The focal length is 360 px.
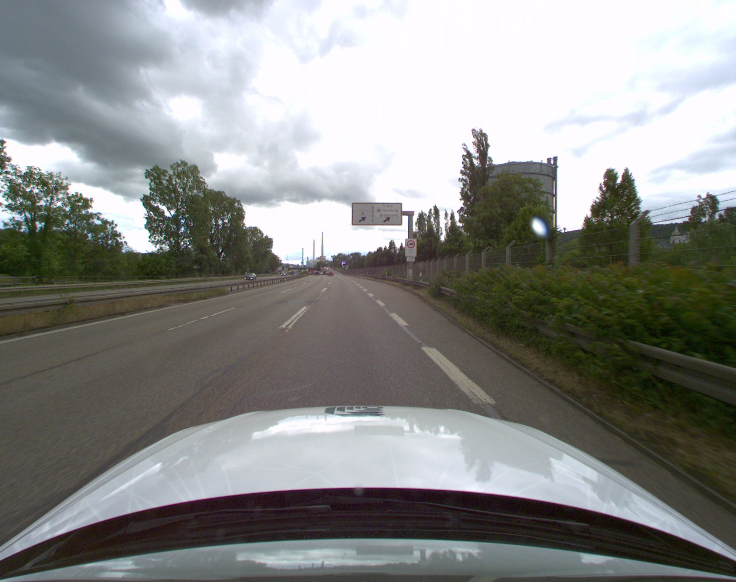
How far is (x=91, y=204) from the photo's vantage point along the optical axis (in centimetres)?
4278

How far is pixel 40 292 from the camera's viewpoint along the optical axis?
28417 millimetres

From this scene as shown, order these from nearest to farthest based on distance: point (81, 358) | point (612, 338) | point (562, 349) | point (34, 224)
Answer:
point (612, 338)
point (562, 349)
point (81, 358)
point (34, 224)

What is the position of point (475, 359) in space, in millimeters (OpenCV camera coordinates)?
(1791, 1129, 6223)

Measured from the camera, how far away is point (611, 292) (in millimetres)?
4253

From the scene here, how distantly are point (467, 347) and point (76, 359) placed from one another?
24.1 feet

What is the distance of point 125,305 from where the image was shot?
14.2m

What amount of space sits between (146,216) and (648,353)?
249 ft

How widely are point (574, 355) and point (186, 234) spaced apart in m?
80.3

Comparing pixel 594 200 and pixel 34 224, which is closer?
pixel 594 200

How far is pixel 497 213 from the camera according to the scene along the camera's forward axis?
45154 millimetres

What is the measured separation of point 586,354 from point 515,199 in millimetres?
47946

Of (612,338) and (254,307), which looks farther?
(254,307)

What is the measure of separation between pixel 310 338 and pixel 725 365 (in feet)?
22.0

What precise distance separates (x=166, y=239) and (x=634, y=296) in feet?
245

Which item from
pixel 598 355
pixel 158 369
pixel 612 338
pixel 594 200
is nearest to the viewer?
pixel 612 338

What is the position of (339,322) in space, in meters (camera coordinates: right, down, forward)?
(-0.89, 0.91, 10.68)

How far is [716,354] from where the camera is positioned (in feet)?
10.8

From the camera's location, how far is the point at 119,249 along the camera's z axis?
167 feet

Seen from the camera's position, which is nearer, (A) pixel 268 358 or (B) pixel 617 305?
(B) pixel 617 305

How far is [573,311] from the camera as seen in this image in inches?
192

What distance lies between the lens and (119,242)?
49961 millimetres

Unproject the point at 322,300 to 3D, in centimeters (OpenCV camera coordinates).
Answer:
(-252, 47, 1944)
